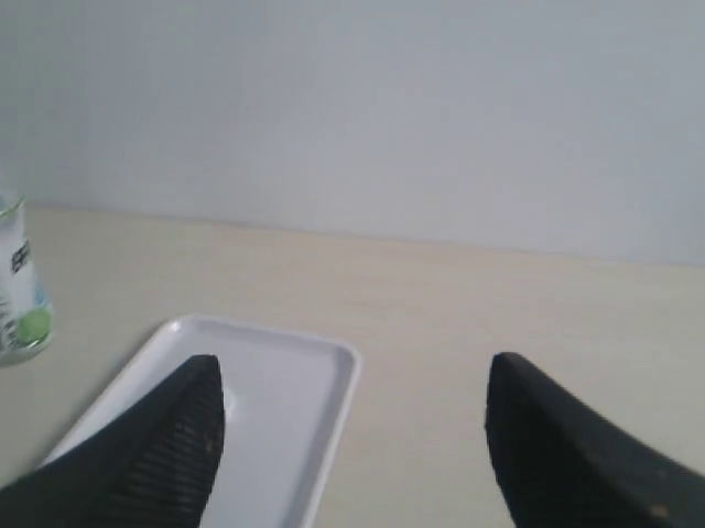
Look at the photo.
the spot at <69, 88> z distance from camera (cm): 61.8
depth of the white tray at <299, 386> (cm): 46.6
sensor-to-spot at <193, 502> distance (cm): 10.0
